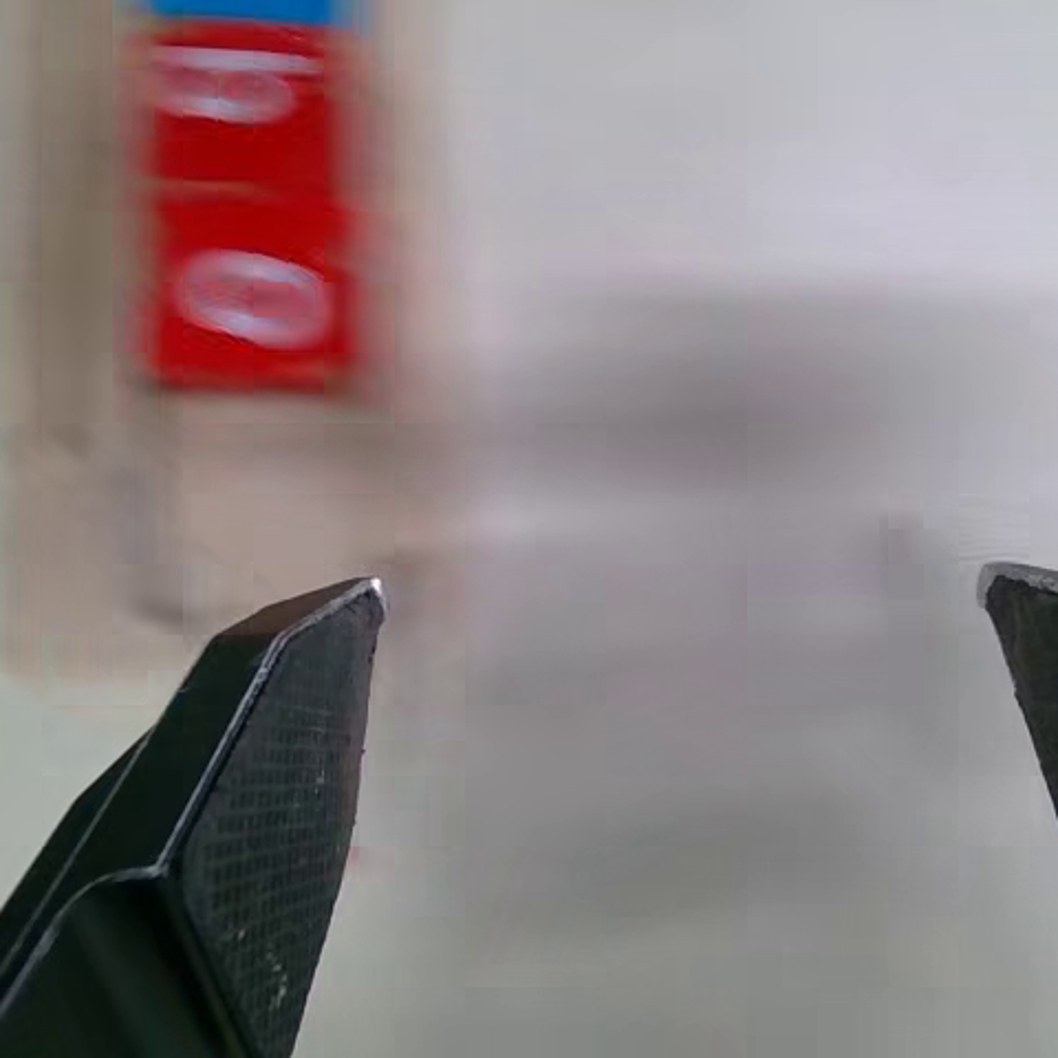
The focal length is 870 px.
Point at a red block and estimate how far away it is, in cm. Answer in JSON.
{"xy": [256, 292], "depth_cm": 12.7}
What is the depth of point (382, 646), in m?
0.129
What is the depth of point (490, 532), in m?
0.140
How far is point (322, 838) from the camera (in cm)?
8.0
